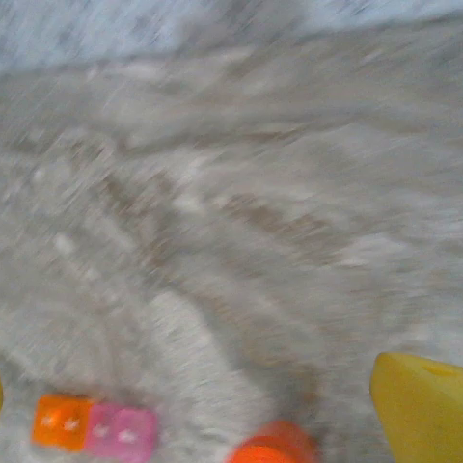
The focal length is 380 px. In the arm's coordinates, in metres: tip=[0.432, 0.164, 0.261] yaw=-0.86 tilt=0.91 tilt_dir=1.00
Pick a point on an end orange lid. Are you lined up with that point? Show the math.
End orange lid: pixel (280, 449)
Spot straight below the gripper: (290, 387)
Gap right in the image ≈ 0.000 m
Gap up in the image ≈ -0.033 m
Image right, in the arm's axes = (cos(yaw), sin(yaw)) = (cos(-0.86), sin(-0.86)) = (0.652, -0.758)
Image up, in the arm's axes = (-sin(yaw), cos(yaw)) = (0.758, 0.652)
Move = gap right · image right + gap up · image up = 0.000 · (0.652, -0.758) + (-0.033) · (0.758, 0.652) = (-0.025, -0.022) m
New position = tip + move = (0.432, 0.164) + (-0.025, -0.022) = (0.407, 0.142) m
Length of the move = √((-0.025)² + (-0.022)²) = 0.033 m
Lined up (within 0.02 m)? 0.033 ≥ 0.02, so no
